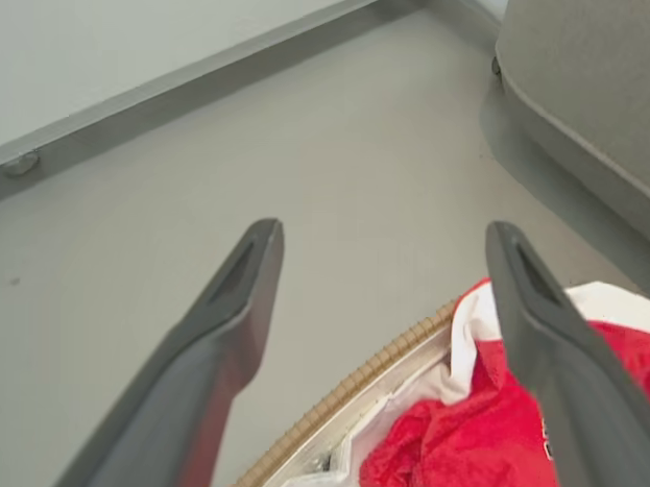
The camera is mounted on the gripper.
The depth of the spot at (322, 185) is 59.1 centimetres.
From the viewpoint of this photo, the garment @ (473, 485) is 30.4 centimetres away.
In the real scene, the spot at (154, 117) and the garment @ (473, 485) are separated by 56.2 centimetres, point to point.
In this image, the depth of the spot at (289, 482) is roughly 30.6 centimetres.
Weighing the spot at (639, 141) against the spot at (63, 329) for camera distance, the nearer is the spot at (639, 141).
